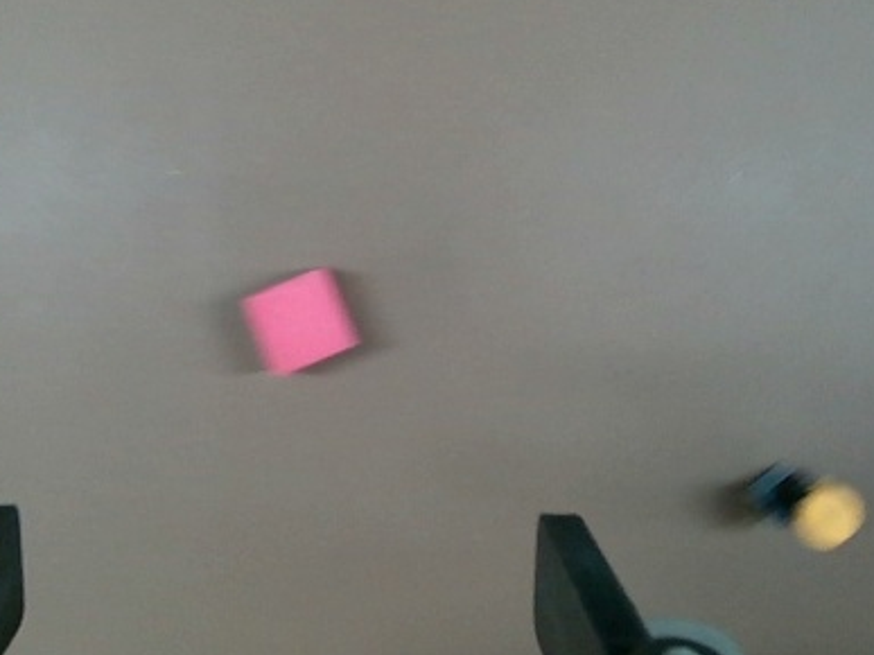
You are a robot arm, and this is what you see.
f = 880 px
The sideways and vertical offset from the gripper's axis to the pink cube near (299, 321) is 0.015 m to the left and 0.040 m down.
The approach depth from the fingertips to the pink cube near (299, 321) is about 0.443 m.
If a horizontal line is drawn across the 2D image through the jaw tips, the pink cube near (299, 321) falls above it.
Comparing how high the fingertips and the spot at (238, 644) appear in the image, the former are higher.
